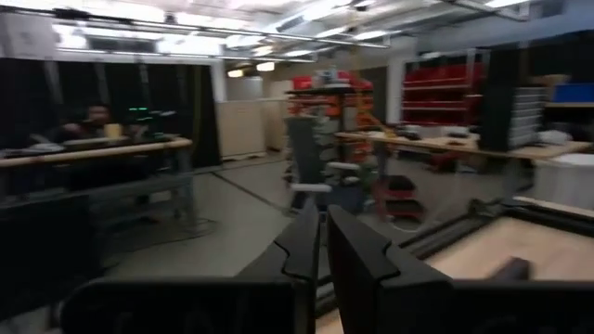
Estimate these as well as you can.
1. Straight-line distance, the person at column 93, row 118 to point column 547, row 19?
5.1 meters
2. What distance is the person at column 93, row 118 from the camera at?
2.6 meters
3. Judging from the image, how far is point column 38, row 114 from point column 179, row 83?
1.8 meters
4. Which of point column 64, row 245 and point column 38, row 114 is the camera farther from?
point column 38, row 114
